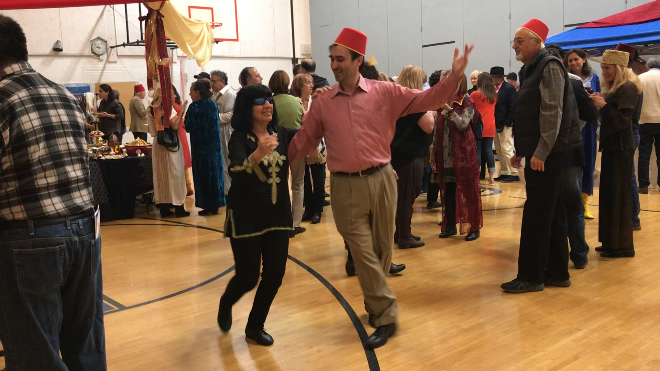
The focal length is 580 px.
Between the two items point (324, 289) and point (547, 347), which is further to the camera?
point (324, 289)

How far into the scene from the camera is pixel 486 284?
162 inches

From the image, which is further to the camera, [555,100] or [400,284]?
[400,284]

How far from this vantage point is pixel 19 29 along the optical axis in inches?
82.0

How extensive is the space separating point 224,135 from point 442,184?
3.10 m

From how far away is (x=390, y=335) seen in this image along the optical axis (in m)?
3.23

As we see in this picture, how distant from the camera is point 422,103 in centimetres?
305

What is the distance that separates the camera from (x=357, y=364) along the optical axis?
2.93 meters

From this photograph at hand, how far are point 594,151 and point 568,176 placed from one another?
169 cm

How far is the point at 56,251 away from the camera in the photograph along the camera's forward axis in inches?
81.6

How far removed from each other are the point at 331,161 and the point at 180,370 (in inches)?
52.6

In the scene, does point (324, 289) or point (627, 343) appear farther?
point (324, 289)

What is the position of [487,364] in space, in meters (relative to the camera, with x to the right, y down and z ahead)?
(0.78, 0.89, 2.85)

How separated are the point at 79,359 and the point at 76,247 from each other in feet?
1.65

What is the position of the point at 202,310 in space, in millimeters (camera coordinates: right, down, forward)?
(-835, 824, 3793)

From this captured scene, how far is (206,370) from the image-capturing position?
2.94 m

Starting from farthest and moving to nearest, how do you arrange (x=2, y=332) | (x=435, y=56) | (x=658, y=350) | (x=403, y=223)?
1. (x=435, y=56)
2. (x=403, y=223)
3. (x=658, y=350)
4. (x=2, y=332)

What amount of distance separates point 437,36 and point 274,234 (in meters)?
11.1

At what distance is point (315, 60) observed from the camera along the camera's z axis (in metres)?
16.7

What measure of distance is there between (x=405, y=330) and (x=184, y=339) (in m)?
1.28

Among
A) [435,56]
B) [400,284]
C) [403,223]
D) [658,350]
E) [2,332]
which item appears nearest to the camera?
[2,332]

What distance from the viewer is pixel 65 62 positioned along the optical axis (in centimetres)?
1201

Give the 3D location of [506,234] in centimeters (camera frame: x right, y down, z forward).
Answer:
(170, 47, 557)
